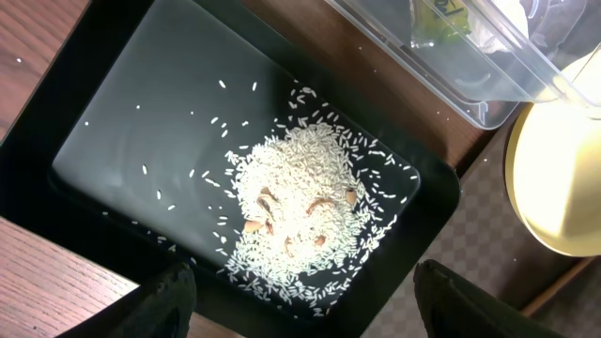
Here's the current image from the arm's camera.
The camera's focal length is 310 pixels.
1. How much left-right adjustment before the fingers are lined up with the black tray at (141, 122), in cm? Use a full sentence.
The horizontal offset in the image from the tool tip to the black tray at (141, 122) is 11.5 centimetres left.
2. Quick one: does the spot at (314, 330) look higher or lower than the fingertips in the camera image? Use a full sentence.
In the camera image, the spot at (314, 330) appears lower than the fingertips.
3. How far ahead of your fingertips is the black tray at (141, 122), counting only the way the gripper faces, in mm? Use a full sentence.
Ignoring sideways offset, the black tray at (141, 122) is ahead of the fingertips along the approach axis by 139 millimetres.
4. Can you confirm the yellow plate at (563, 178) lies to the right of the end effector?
Yes
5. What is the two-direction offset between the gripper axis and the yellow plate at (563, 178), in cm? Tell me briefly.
Move 24.5 centimetres right and 6.0 centimetres down.
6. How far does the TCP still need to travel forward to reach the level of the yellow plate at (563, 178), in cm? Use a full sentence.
The approach-axis offset between the TCP and the yellow plate at (563, 178) is 18.0 centimetres.
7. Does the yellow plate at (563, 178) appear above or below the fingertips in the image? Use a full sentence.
In the image, the yellow plate at (563, 178) is above the fingertips.
